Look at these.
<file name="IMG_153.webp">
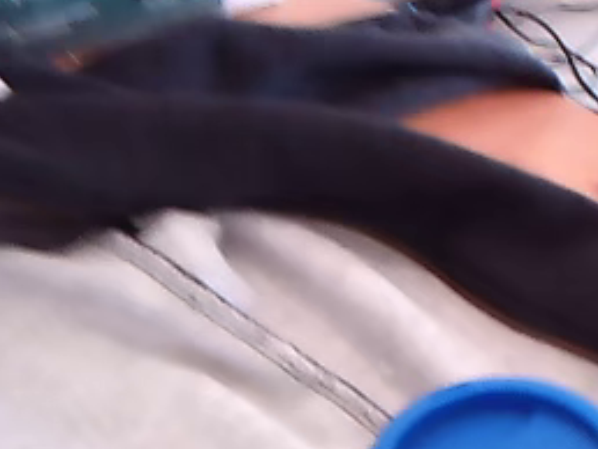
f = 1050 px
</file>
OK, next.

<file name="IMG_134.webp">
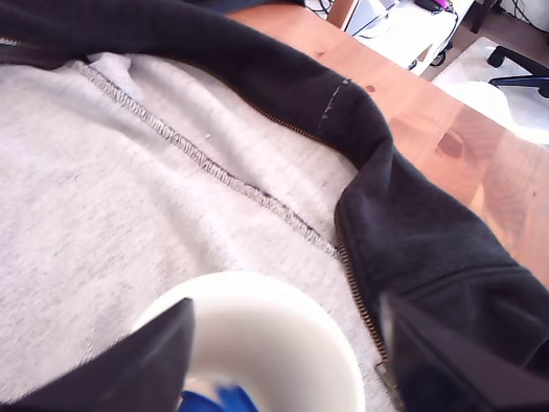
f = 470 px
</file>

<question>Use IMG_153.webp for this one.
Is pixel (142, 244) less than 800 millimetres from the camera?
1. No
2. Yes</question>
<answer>2. Yes</answer>
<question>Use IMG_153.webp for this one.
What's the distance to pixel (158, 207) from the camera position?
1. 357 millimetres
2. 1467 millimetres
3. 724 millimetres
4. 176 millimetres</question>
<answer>1. 357 millimetres</answer>
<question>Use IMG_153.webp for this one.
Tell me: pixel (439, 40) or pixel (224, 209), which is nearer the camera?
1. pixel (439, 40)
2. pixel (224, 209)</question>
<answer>2. pixel (224, 209)</answer>
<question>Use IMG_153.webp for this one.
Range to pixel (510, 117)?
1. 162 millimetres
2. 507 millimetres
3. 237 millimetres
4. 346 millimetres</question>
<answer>2. 507 millimetres</answer>
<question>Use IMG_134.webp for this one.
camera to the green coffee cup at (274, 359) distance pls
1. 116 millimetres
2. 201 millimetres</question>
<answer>2. 201 millimetres</answer>
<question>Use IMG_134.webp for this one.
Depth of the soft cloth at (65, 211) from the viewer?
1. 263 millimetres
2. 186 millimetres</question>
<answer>1. 263 millimetres</answer>
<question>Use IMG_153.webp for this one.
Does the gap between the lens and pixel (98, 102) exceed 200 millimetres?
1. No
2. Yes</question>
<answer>2. Yes</answer>
